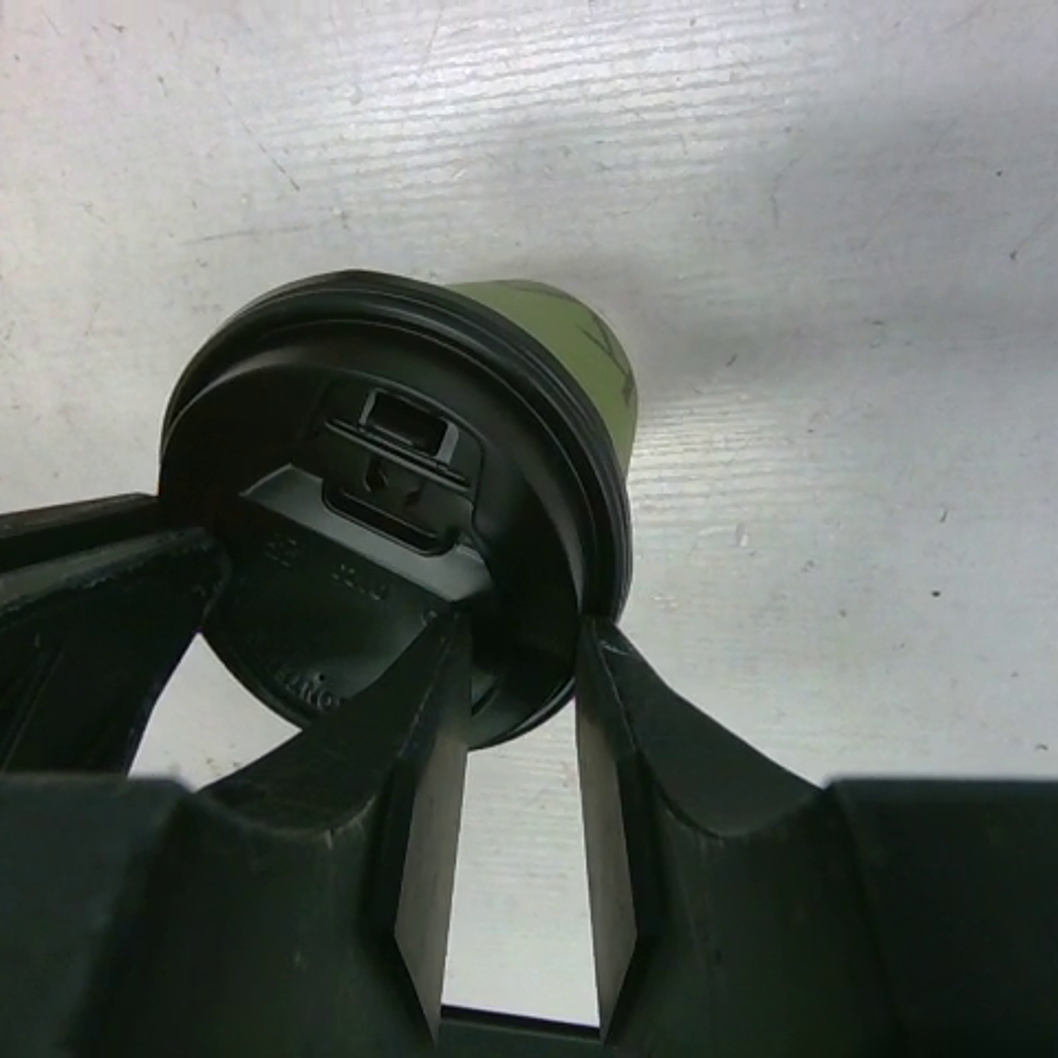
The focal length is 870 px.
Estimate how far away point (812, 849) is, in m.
0.04
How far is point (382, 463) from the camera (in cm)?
13.4
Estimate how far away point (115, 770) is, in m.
0.14
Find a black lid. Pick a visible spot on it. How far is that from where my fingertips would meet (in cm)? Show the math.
Where the fingertips would meet: pixel (520, 635), depth ≈ 14.9 cm
Black lid: pixel (393, 457), depth ≈ 13.1 cm
Forward = object depth - fingertip depth = 13.1 - 14.9 = -1.8 cm
Right of the fingertips ≈ -1.9 cm
Down from the fingertips ≈ -2.9 cm
Distance = sqrt(forward^2 + right^2 + down^2) = sqrt((-1.8)^2 + (-1.9)^2 + (-2.9)^2) = 3.9 cm
